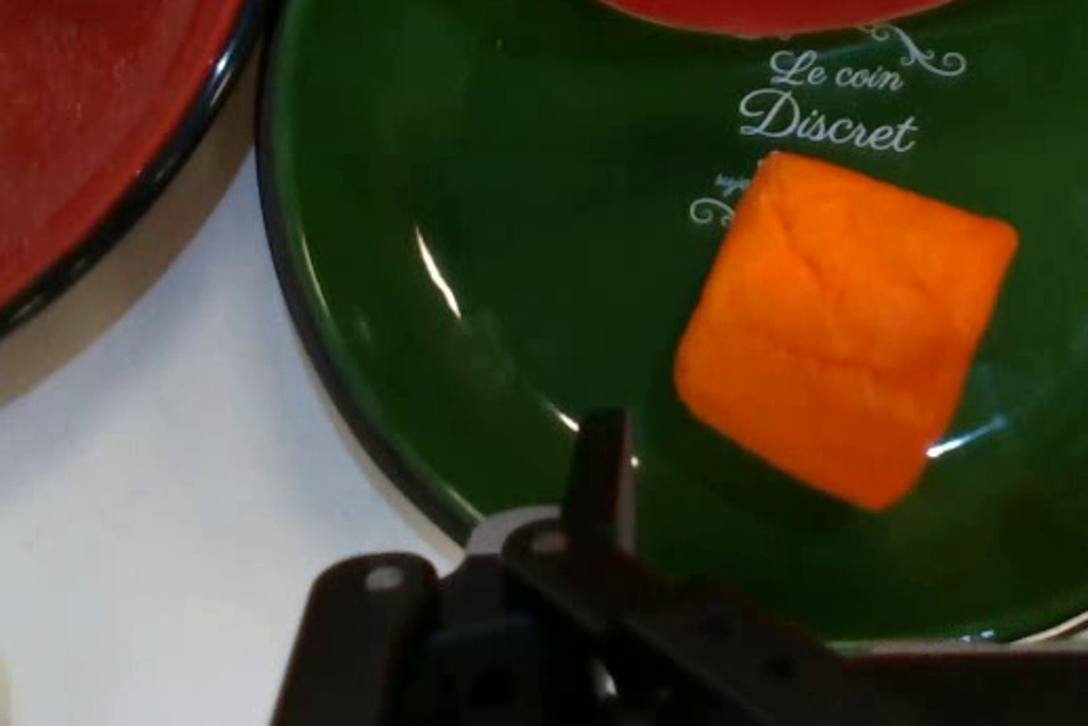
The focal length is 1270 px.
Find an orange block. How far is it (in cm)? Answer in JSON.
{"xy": [844, 323], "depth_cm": 21.9}
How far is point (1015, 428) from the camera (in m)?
0.268
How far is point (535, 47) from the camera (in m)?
0.291
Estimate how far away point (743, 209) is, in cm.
23.3
